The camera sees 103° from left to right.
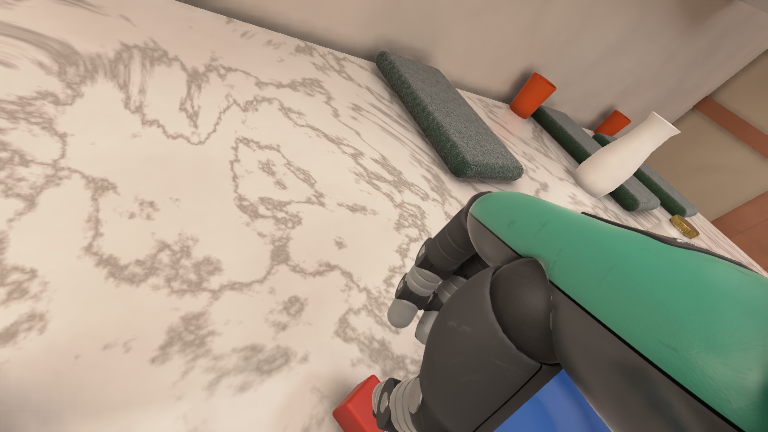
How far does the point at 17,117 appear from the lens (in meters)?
0.285

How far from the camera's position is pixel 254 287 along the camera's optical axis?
28.5 centimetres

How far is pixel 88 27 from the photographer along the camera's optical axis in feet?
1.320

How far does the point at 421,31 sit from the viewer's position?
808 millimetres

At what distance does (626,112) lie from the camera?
1664 millimetres

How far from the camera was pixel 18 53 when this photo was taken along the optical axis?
0.329 m

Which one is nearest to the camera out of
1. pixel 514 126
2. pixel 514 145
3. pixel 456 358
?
pixel 456 358

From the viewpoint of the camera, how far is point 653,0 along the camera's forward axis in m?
1.063

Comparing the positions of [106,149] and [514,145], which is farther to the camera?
[514,145]

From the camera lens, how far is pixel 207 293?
263 millimetres

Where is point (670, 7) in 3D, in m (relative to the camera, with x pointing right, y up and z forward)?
(1.041, 0.758, 1.127)

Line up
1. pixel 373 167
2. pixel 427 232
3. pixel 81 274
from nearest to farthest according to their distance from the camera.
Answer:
pixel 81 274, pixel 427 232, pixel 373 167

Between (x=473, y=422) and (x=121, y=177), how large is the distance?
35.4 cm

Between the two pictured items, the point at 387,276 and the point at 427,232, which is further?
the point at 427,232

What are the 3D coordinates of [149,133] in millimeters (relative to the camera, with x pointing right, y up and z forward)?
(-257, 90, 340)

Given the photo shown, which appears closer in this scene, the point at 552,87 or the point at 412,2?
the point at 412,2

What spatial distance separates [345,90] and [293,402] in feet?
1.803

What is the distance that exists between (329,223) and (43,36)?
1.292 feet

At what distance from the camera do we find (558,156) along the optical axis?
101.8cm

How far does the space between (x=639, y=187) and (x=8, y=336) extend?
4.573 feet

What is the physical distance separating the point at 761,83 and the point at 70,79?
292.0 cm

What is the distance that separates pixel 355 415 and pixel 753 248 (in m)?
2.674

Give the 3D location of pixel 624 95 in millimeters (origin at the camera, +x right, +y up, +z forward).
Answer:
(1169, 586, 1508)
